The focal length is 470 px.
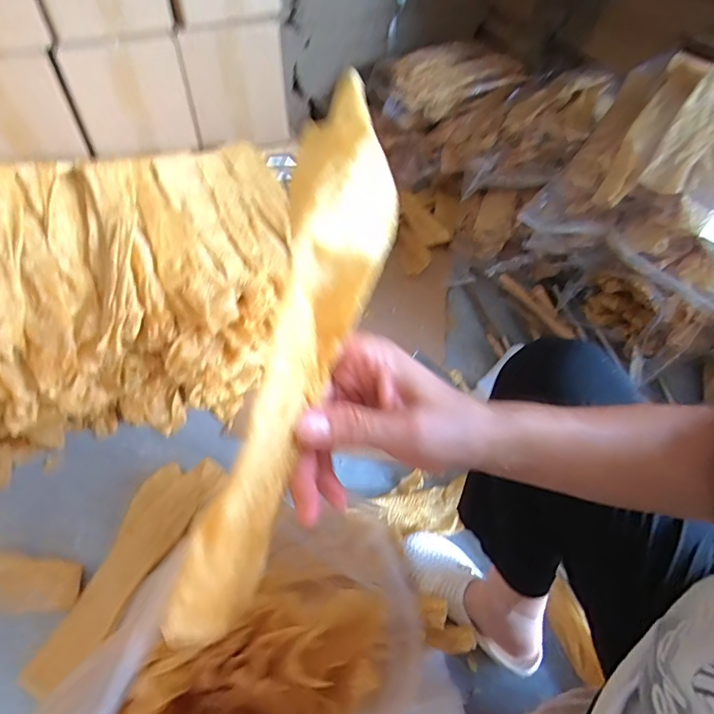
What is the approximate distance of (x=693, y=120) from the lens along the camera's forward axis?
0.803 meters

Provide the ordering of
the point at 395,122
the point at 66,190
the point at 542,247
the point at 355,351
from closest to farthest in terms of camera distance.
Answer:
the point at 355,351, the point at 66,190, the point at 542,247, the point at 395,122

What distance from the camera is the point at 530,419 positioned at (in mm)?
283

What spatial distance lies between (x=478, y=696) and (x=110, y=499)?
0.691 m

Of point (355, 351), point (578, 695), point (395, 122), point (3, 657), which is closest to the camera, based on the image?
point (355, 351)

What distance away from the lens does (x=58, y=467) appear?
33.76 inches

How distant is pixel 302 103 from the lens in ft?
4.880

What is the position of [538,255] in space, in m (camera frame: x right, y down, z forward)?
(0.415, -0.232, 1.075)

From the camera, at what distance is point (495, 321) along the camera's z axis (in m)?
1.073

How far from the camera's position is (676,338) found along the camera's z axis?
2.938 feet

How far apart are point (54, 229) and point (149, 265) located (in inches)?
6.34

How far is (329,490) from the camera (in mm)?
242

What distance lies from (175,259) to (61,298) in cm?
18.5

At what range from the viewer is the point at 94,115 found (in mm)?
903

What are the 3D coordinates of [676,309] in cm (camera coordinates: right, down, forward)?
(58.9, -8.7, 86.8)

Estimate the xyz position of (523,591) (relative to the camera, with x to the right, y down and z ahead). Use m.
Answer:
(0.208, 0.293, 0.590)

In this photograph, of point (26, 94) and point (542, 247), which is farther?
point (542, 247)

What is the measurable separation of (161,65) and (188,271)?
432 millimetres

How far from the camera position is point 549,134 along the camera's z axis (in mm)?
1102

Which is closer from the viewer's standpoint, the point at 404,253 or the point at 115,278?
the point at 115,278

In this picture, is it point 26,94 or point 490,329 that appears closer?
point 26,94

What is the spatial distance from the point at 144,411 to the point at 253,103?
69.5 cm

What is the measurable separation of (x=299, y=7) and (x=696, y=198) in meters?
1.151
